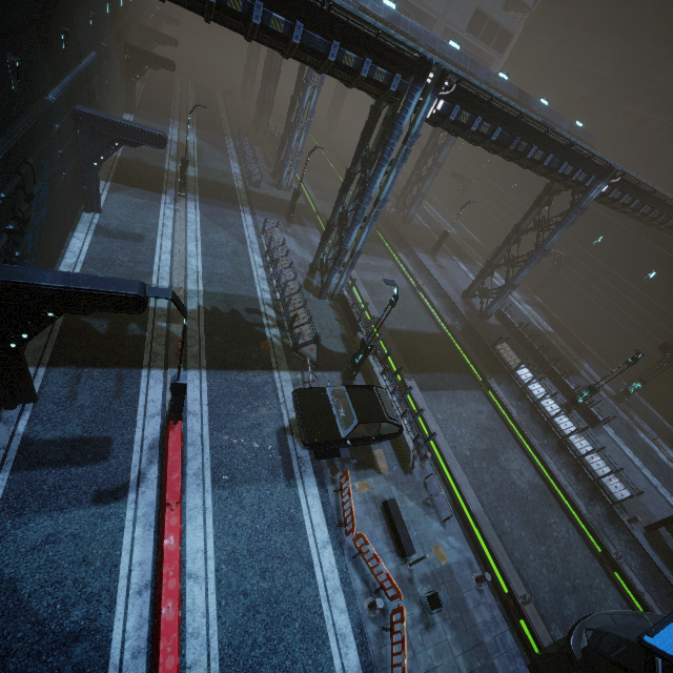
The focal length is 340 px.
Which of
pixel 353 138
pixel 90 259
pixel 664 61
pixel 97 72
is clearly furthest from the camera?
pixel 353 138

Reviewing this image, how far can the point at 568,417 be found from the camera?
65.0 ft

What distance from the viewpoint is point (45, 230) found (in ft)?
40.6

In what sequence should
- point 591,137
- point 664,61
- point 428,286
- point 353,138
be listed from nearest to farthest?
1. point 428,286
2. point 591,137
3. point 664,61
4. point 353,138

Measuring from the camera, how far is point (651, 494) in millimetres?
18812

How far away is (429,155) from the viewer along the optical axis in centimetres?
3403

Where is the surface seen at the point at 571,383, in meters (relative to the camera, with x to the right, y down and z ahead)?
(17.24, 3.43, 24.69)

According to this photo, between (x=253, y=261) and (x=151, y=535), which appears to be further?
(x=253, y=261)

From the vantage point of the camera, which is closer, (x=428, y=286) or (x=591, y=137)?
(x=428, y=286)

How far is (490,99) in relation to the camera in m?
14.4

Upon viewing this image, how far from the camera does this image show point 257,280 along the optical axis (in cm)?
1917

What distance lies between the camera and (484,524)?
45.3 feet

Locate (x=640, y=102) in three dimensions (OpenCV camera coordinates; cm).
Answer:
(3701, -2844, 4091)

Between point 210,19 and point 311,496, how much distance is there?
627 inches

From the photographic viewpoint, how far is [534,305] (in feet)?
110

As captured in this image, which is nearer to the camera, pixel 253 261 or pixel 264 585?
pixel 264 585

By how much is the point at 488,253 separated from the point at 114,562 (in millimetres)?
42554

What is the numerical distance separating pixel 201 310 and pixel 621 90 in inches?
2329

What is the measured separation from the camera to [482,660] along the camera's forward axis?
999 cm

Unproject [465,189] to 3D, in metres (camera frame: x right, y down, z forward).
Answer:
(17.17, -19.55, 44.84)

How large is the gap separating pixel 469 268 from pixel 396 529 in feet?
93.8

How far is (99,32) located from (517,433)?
109ft

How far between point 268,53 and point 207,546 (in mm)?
44766
